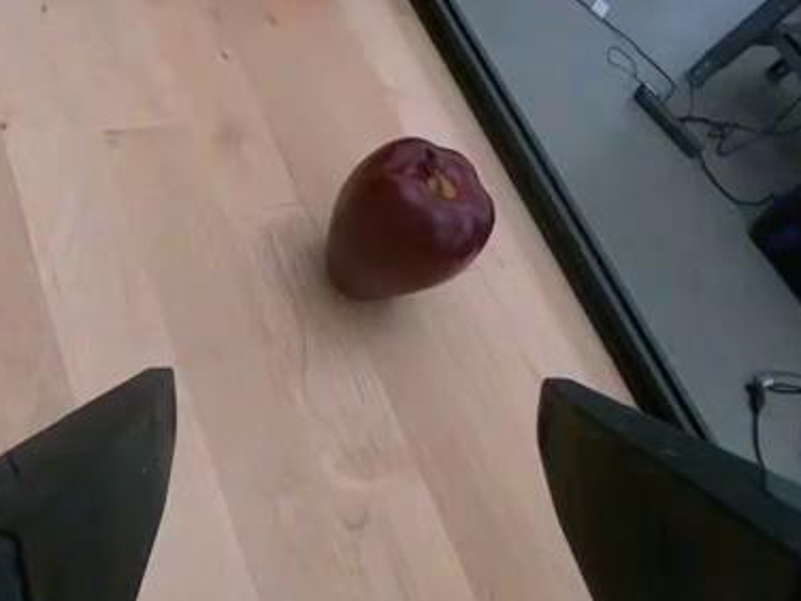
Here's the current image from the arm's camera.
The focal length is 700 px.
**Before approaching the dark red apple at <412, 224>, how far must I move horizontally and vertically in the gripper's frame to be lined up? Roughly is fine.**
The in-plane displacement from the gripper axis to the dark red apple at <412, 224> amounts to 0.04 m right and 0.03 m down.

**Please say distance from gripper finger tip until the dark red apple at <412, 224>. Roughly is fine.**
About 0.20 m from the dark red apple at <412, 224>.

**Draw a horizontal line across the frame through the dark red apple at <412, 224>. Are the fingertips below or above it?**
The fingertips appear below the dark red apple at <412, 224> in the frame.

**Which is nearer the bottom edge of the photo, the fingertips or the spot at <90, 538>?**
The spot at <90, 538> is closer to the bottom edge than the fingertips.

